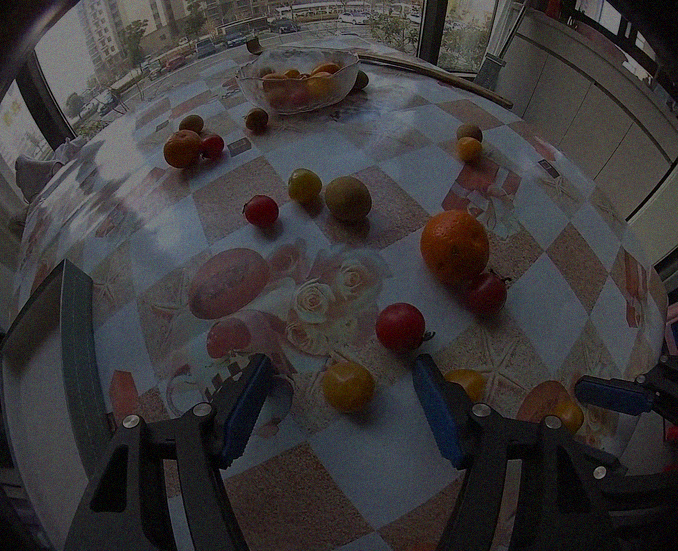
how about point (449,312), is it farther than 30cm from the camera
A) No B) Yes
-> A
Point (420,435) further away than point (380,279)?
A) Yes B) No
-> B
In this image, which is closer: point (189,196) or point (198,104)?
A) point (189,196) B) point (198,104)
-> A
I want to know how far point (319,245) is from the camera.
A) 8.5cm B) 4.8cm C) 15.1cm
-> C
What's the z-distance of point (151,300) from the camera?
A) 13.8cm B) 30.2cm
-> A
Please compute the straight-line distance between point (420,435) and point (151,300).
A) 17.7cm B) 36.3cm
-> A
